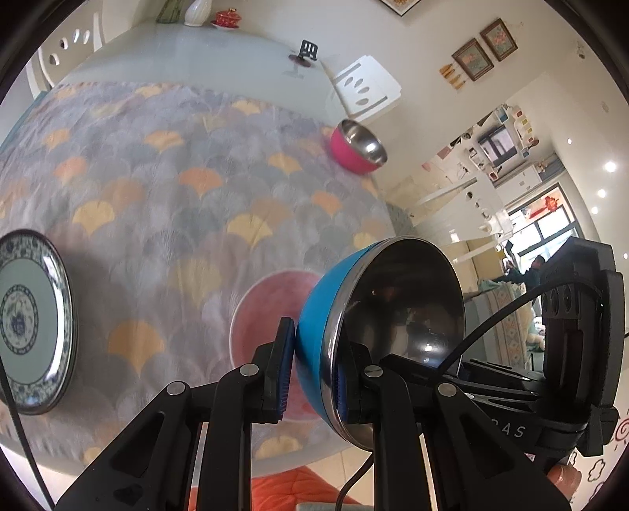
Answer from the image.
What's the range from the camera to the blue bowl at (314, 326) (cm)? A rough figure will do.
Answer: The camera is 10 centimeters from the blue bowl at (314, 326).
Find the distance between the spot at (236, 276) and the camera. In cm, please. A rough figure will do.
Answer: 25 centimeters or so.
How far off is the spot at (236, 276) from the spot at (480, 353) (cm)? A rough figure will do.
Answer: Close to 186 centimeters.
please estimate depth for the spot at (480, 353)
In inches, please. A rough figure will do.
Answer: The camera is 54 inches from the spot at (480, 353).
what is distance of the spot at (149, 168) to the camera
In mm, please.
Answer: That's 230 millimeters.
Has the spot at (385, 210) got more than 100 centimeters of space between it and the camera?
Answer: No.
